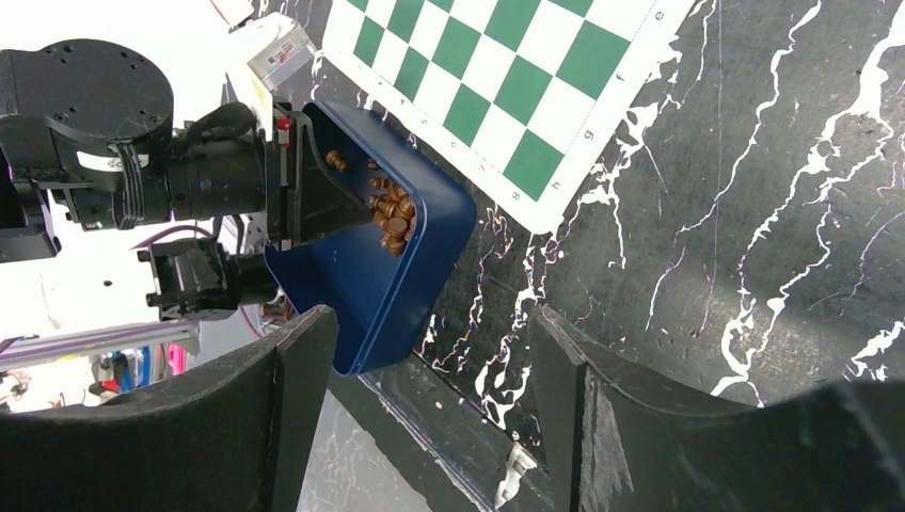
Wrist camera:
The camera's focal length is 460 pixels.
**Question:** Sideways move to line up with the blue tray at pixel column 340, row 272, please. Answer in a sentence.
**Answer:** In the left-right direction, the blue tray is displaced from the claw by 4.2 in left.

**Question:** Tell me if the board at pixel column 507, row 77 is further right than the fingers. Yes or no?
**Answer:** yes

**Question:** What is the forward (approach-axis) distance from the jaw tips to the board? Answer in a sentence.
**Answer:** The remaining forward travel before the fingers are even with the board is 8.9 in.

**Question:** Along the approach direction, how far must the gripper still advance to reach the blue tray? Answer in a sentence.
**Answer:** In the gripper's forward direction, the gap from the tips to the blue tray measures 8.7 in.

